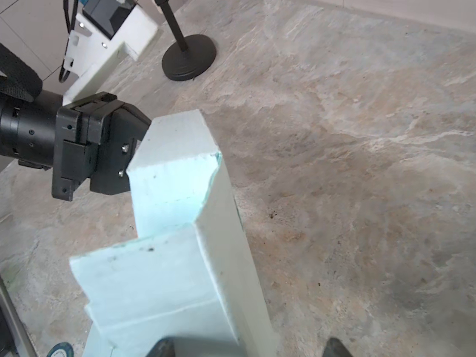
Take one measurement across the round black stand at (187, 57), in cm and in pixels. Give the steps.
Real size ≈ 11.2 cm
Edges: (163, 71), (214, 44)
Size in pixels = √((214 − 163)² + (71 − 44)²) = 58 px
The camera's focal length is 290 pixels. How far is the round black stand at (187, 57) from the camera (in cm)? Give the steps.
Distance = focal length × real size / size in pixels = 290 × 11.2 / 58 = 56.0 cm
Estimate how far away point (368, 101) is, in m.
0.424
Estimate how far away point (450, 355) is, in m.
0.265
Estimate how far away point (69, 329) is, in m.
0.381
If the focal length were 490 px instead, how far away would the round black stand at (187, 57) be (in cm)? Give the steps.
Distance = focal length × real size / size in pixels = 490 × 11.2 / 58 = 94.6 cm
